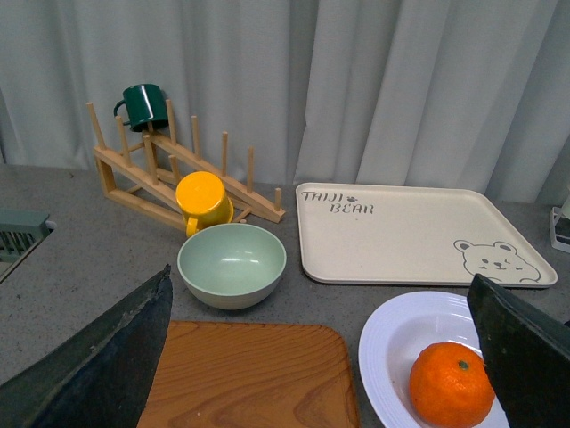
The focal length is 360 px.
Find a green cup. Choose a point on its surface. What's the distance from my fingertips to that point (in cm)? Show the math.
Where the fingertips would meet: pixel (320, 284), depth ≈ 10.2 cm
Green cup: pixel (143, 106), depth ≈ 62.6 cm
Ahead = object depth − fingertip depth = 62.6 − 10.2 = 52.4 cm
Right of the fingertips ≈ -26.0 cm
Down from the fingertips ≈ -21.8 cm
Total distance = √(ahead² + right² + down²) = √(52.4² + (-26.0)² + (-21.8)²) = 62.4 cm
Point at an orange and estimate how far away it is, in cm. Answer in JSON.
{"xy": [450, 386], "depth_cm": 31.0}
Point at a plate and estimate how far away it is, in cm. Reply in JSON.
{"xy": [392, 342], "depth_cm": 39.4}
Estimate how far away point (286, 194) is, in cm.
70.1
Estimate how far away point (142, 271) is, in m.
0.50
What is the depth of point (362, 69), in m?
0.61
